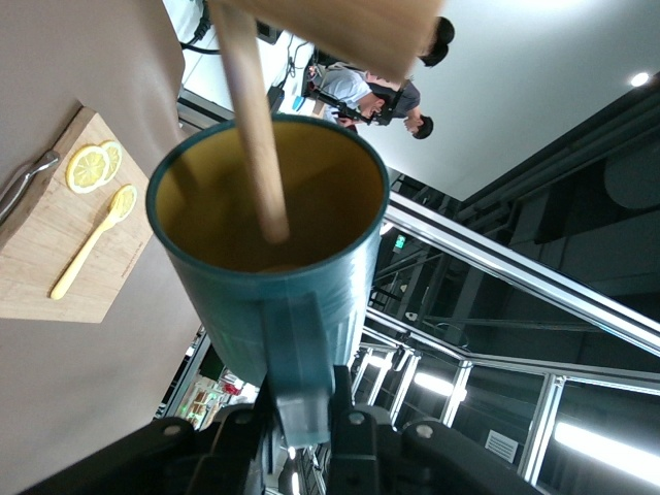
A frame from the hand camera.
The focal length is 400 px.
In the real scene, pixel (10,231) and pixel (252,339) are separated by 15.4 inches, point to point.
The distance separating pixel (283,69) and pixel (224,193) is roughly 45.3 inches.
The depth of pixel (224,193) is 6.5 inches.
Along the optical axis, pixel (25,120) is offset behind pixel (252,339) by 9.1 inches.
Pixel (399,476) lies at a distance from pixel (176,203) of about 4.4 inches.
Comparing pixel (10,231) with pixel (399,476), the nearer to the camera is pixel (399,476).
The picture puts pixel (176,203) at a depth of 5.6 inches.
